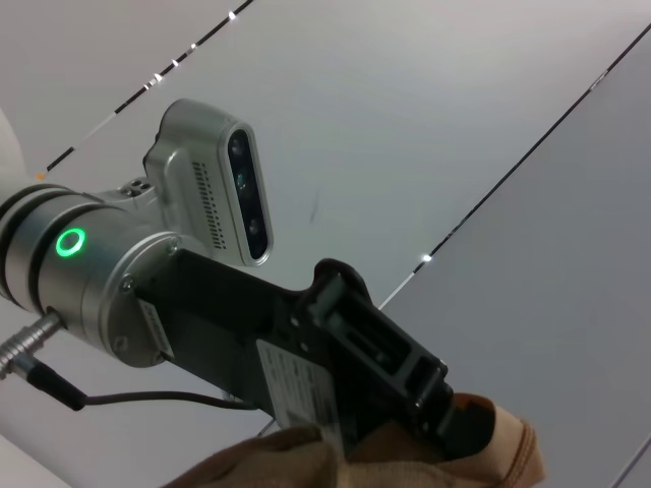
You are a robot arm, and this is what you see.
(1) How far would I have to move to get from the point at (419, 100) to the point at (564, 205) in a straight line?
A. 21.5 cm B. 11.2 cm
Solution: A
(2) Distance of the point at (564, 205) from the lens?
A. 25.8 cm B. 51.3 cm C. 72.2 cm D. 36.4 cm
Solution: C
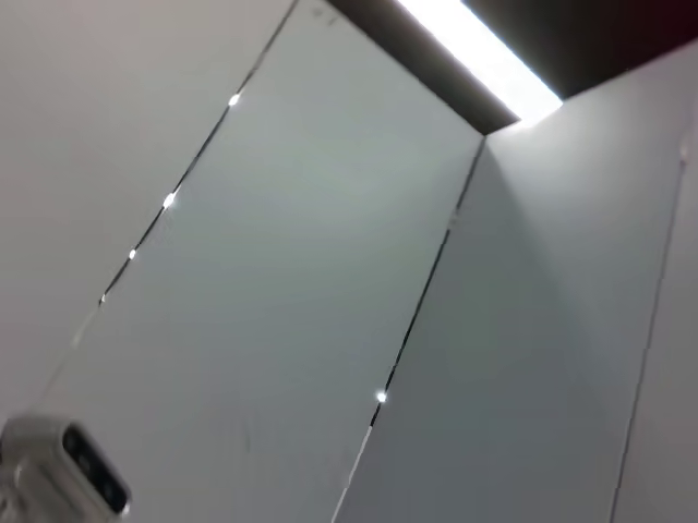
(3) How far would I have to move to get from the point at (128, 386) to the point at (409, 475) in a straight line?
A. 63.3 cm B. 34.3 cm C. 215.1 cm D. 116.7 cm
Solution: B
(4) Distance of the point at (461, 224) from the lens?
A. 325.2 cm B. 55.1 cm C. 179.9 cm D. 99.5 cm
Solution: D
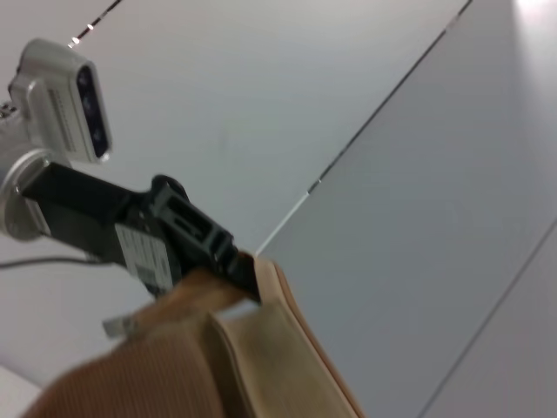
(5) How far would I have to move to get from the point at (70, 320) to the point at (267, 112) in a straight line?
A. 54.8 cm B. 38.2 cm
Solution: B
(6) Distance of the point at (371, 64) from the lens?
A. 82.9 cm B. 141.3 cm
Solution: A
